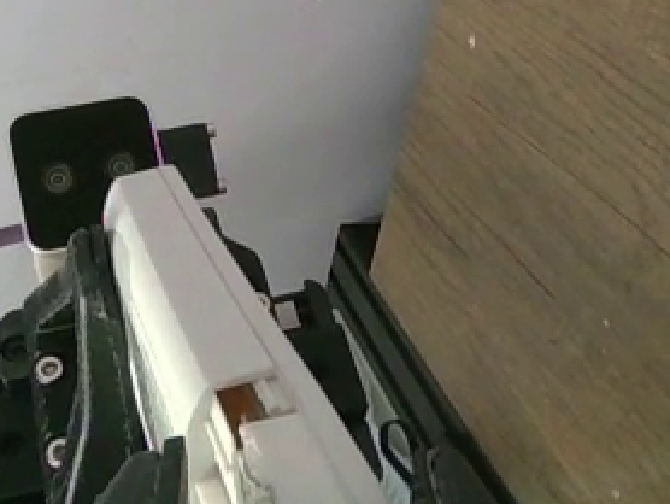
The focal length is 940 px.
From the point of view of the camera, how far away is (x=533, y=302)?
503 mm

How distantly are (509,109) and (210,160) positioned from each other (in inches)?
10.62

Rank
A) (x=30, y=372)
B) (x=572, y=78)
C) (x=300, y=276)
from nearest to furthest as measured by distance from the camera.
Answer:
1. (x=30, y=372)
2. (x=572, y=78)
3. (x=300, y=276)

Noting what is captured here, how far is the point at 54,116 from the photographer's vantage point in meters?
0.268

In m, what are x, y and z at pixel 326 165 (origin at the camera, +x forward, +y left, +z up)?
(0.707, 0.006, 0.066)

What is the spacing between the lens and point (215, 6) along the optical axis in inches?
23.71

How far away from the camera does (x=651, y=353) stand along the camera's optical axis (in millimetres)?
420

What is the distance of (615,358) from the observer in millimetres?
443

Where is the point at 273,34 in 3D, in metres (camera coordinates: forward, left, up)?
(0.629, 0.042, 0.148)

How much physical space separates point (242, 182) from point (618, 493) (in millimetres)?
355

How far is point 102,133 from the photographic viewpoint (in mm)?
271

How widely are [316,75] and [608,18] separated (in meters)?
0.267

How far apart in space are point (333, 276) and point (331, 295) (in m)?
0.016

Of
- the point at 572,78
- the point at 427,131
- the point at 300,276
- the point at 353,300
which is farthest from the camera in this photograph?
the point at 300,276

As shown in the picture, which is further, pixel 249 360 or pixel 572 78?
pixel 572 78

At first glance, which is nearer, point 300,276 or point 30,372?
point 30,372

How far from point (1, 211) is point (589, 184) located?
39.7cm

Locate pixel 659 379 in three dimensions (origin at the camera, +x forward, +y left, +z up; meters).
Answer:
(0.418, -0.142, -0.055)

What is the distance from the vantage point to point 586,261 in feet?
1.507

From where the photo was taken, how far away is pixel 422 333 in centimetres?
62.3

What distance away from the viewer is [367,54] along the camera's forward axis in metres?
0.662

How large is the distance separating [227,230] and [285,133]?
0.089 m
